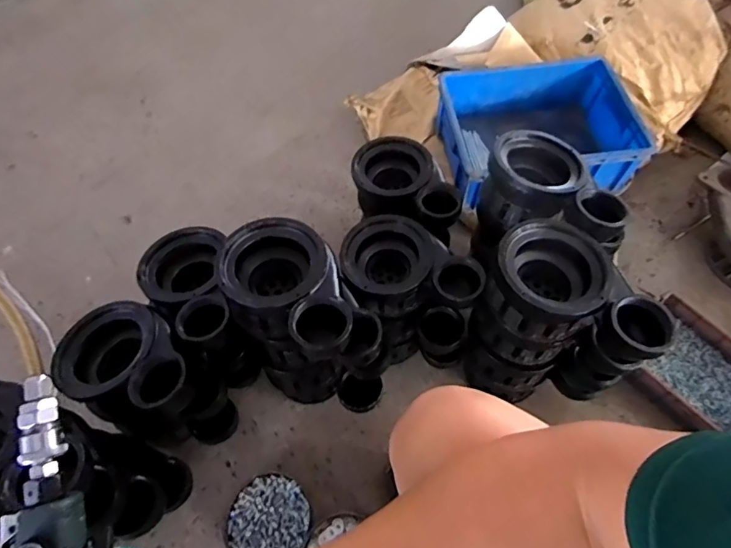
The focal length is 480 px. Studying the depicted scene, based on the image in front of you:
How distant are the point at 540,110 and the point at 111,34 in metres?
1.352

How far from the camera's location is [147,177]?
3.917ft

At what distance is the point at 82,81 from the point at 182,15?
1.408ft

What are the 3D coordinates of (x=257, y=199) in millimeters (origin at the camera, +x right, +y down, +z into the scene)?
(-254, -181, 1131)

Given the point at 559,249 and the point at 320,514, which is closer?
the point at 559,249

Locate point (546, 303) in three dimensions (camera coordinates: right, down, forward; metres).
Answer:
(0.219, 0.034, 0.580)

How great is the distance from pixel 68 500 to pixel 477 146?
1.030 metres

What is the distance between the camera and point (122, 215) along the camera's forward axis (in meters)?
1.133

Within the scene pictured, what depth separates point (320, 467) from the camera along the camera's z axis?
831 mm

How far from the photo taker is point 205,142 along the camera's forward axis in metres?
1.280

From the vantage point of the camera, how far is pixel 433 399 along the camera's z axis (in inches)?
16.00

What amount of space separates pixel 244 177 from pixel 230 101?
326mm

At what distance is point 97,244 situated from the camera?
1080mm

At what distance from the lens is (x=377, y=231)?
0.748 m

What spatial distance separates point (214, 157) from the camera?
49.39 inches

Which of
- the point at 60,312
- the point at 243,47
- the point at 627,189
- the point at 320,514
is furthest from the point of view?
the point at 243,47

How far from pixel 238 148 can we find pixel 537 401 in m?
0.964

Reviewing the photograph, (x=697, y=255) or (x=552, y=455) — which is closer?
(x=552, y=455)

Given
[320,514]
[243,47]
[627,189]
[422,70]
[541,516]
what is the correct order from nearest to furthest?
[541,516], [320,514], [627,189], [422,70], [243,47]

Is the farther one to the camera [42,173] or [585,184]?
[42,173]

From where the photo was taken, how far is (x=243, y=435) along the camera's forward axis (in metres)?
0.862

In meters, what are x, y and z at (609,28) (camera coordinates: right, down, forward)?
(0.593, -0.599, 1.118)

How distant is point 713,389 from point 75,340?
3.357 feet
